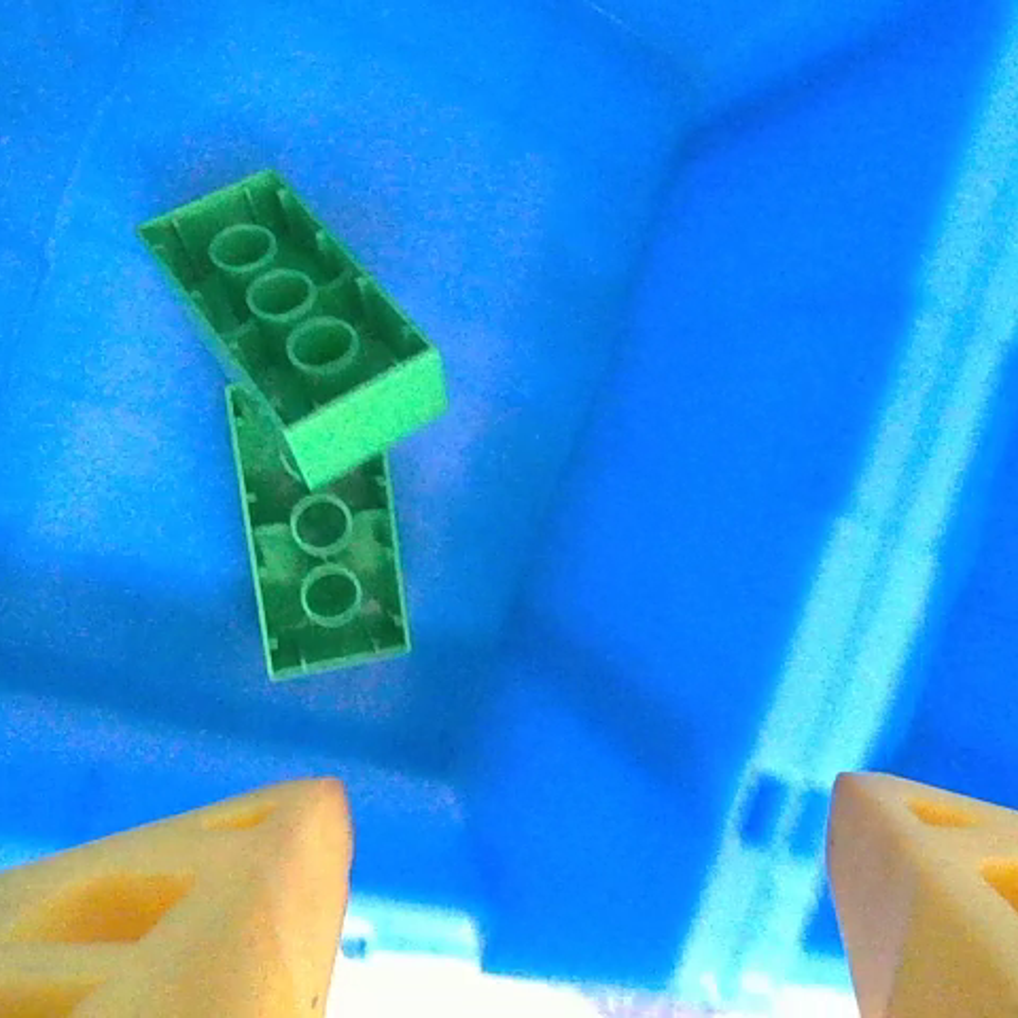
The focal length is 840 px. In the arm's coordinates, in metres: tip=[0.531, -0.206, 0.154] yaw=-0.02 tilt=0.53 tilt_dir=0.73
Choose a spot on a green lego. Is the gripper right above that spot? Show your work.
Green lego: at (306, 329)
Spot straight below the gripper: (399, 622)
Offset right in the image ~ -0.020 m
Offset up in the image ~ 0.063 m
Image right, in the arm's axes = (cos(yaw), sin(yaw)) = (cos(-0.02), sin(-0.02)) = (1.000, -0.020)
Image up, in the arm's axes = (-sin(yaw), cos(yaw)) = (0.020, 1.000)
Move = offset right * image right + offset up * image up = -0.020 * (1.000, -0.020) + 0.063 * (0.020, 1.000) = (-0.019, 0.063) m
Target = tip + move = (0.531, -0.206) + (-0.019, 0.063) = (0.512, -0.143) m
Distance to move = sqrt((-0.019)**2 + 0.063**2) = 0.066 m
Lined up (within 0.02 m)? 0.066 >= 0.02, so no
